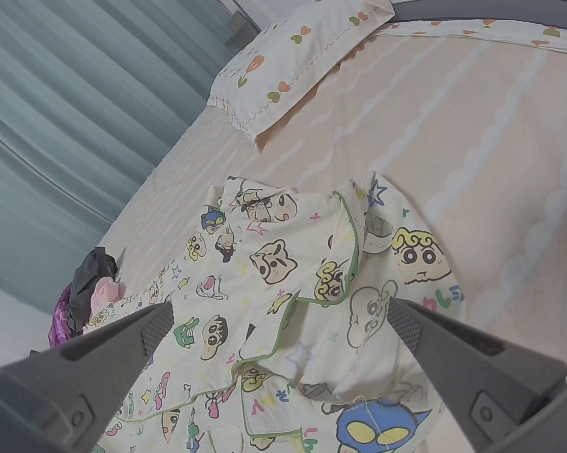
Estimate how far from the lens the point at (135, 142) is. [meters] 1.261 m
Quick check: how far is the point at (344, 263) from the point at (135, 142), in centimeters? 159.6 cm
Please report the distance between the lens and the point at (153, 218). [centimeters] 63.0 cm
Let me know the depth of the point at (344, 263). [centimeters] 16.5 cm
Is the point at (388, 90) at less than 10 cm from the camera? No
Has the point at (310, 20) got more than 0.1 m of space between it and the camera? Yes
